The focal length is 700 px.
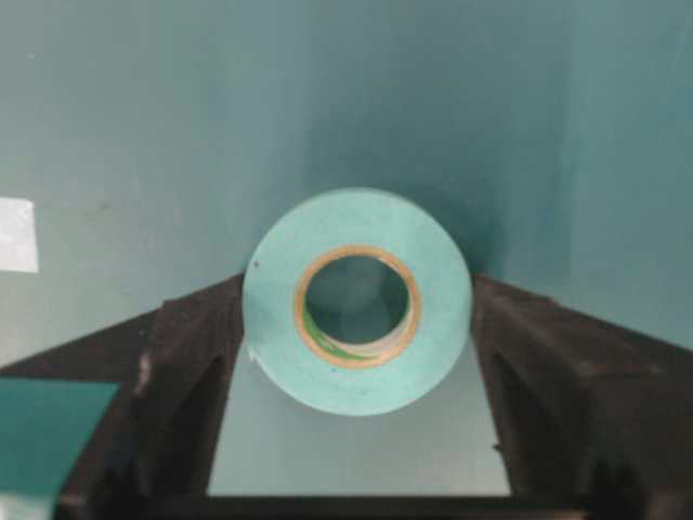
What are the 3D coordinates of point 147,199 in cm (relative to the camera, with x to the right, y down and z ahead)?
(-4.7, -1.7, 17.0)

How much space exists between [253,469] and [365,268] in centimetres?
6.2

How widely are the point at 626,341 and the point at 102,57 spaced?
12.8 centimetres

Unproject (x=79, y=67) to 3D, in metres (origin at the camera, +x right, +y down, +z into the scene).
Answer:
(-0.061, -0.047, 0.163)

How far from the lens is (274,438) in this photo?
18.3 cm

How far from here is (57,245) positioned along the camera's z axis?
173mm

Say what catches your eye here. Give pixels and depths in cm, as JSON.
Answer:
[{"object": "roll", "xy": [358, 316], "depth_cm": 17.5}]

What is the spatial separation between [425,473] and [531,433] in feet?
0.216

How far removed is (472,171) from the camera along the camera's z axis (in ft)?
0.547

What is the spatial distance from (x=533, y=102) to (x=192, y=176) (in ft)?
0.269

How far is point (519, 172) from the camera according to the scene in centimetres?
16.6

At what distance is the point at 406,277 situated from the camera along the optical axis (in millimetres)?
161

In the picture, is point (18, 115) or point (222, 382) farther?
point (18, 115)

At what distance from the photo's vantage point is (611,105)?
0.163 metres

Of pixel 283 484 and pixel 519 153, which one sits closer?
pixel 519 153

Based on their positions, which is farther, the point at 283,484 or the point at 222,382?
the point at 283,484

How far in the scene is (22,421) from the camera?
0.080 metres

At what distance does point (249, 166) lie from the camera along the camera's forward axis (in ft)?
0.550
